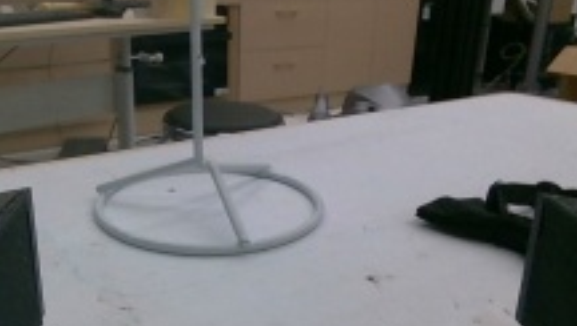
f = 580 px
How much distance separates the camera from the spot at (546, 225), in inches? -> approx. 3.8 inches
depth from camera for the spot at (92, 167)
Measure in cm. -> approx. 40.7 centimeters
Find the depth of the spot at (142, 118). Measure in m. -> approx. 2.723 meters
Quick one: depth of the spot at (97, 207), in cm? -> approx. 32.4 centimeters
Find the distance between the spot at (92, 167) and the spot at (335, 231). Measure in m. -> approx. 0.190 meters
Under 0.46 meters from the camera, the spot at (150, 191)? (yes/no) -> yes
